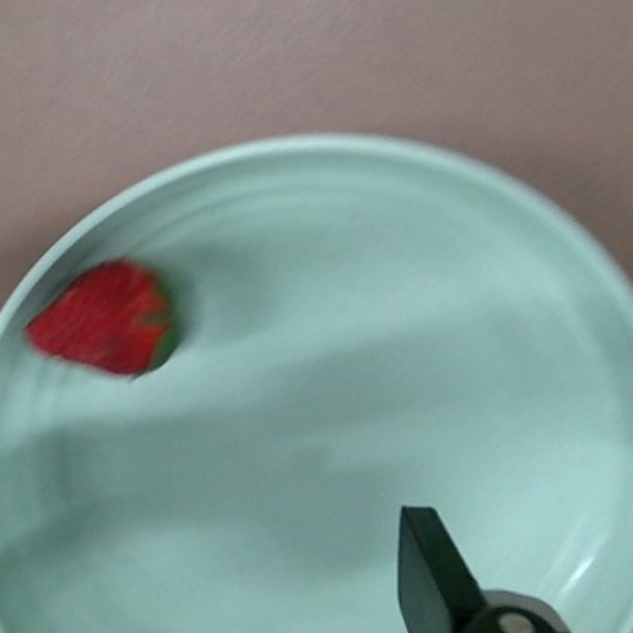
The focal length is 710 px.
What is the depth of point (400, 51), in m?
0.20
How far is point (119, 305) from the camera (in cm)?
19.1
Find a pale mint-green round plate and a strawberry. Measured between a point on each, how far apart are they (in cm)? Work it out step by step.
Pale mint-green round plate: pixel (407, 336), depth ≈ 20.7 cm
Strawberry: pixel (112, 320), depth ≈ 19.0 cm
Offset across the image ≈ 8.4 cm
Depth offset = 20.7 − 19.0 = 1.7 cm
Straight-line distance = √(offset across the image² + depth offset²) = √(8.4² + 1.7²) = 8.6 cm
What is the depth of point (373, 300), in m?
0.21
